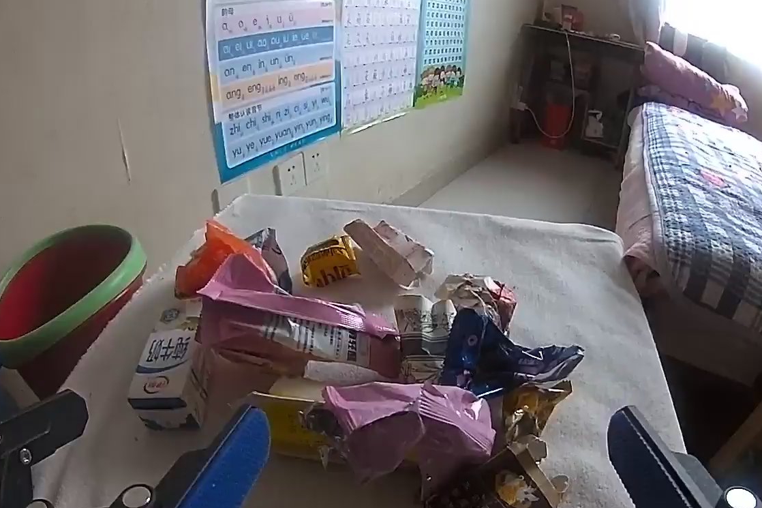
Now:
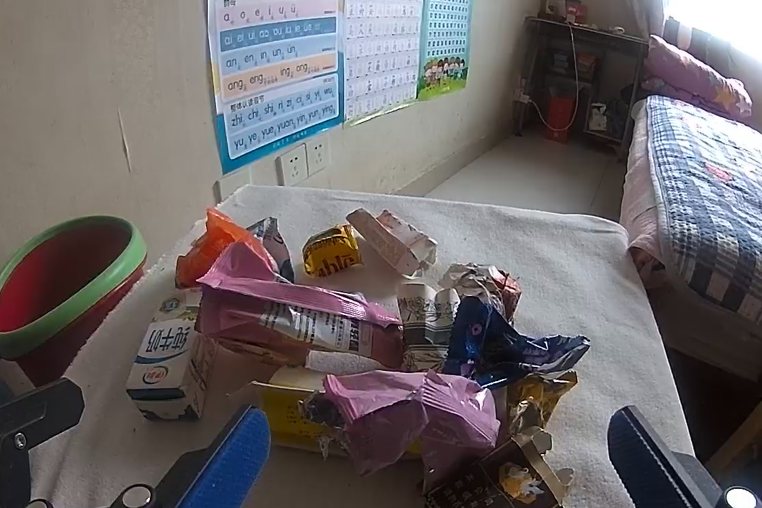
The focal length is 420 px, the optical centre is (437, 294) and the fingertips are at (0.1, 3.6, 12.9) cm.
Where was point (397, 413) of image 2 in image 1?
[395, 423]
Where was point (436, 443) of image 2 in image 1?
[433, 452]
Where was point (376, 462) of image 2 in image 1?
[375, 471]
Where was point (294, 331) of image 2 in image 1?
[294, 342]
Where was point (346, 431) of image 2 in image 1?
[345, 441]
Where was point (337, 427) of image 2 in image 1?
[336, 437]
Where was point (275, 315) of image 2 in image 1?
[275, 326]
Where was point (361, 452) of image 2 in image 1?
[360, 461]
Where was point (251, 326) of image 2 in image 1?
[251, 337]
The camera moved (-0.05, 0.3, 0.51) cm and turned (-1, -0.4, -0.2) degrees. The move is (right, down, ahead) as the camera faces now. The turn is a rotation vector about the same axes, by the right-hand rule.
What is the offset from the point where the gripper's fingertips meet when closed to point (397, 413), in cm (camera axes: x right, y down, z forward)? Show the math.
In image 1: (395, 423)
Lens distortion: small
With the camera's turn undone = (395, 423) rotated by (1, 0.4, 0.2) degrees = (398, 415)
Shift in y = 415 - 413 = 2 px, too small to triangulate
Depth by eye ≈ 15.3 cm
Right of the camera ≈ -1.5 cm
Down from the camera ≈ 4.5 cm
Offset = (right, down, depth) - fingertips = (-1.5, 4.5, 15.3) - (0.1, 3.6, 12.9) = (-1.6, 0.9, 2.4) cm
Between the fingers? no
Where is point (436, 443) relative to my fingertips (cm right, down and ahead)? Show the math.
In image 1: (433, 452)
Lens distortion: small
With the camera's turn undone = (433, 452) rotated by (1, 0.4, 0.2) degrees = (435, 444)
Shift in x = 435 - 436 = -1 px, too small to triangulate
Depth by eye ≈ 18.4 cm
Right of the camera ≈ -0.1 cm
Down from the camera ≈ 6.8 cm
Offset = (right, down, depth) - fingertips = (-0.1, 6.8, 18.4) - (0.1, 3.6, 12.9) = (-0.2, 3.2, 5.5) cm
Between the fingers? no
